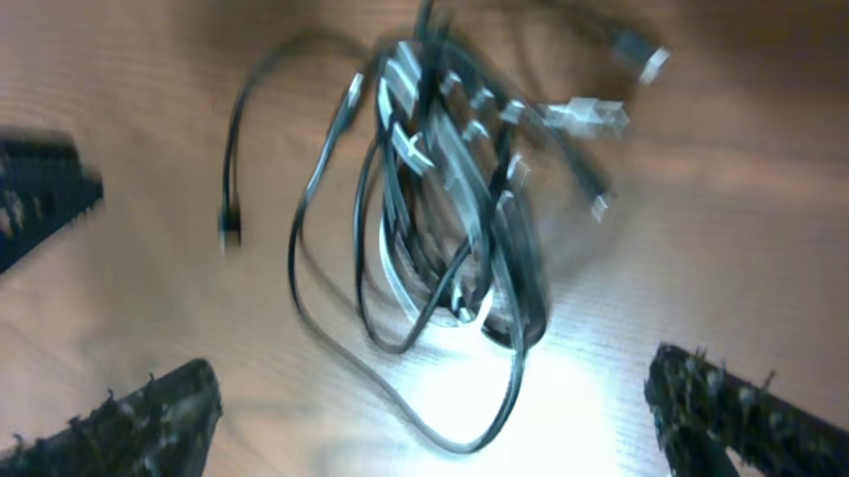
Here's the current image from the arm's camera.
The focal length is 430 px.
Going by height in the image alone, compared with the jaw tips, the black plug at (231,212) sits higher.
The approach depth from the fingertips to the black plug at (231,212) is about 23 cm.
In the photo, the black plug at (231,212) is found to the left of the gripper.
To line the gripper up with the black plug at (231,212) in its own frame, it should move 14 cm left and 5 cm down.
